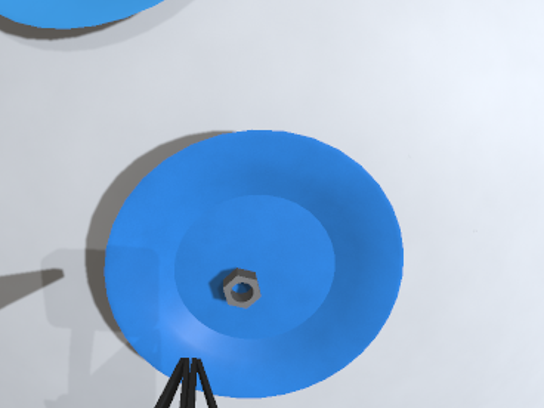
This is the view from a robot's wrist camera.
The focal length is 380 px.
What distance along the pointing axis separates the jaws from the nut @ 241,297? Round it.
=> roughly 9 centimetres
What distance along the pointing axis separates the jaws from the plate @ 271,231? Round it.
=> roughly 10 centimetres
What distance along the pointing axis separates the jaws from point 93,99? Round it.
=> roughly 11 centimetres
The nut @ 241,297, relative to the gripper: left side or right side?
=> right
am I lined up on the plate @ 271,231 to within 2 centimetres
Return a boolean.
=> false
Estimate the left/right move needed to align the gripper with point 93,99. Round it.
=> left 6 centimetres
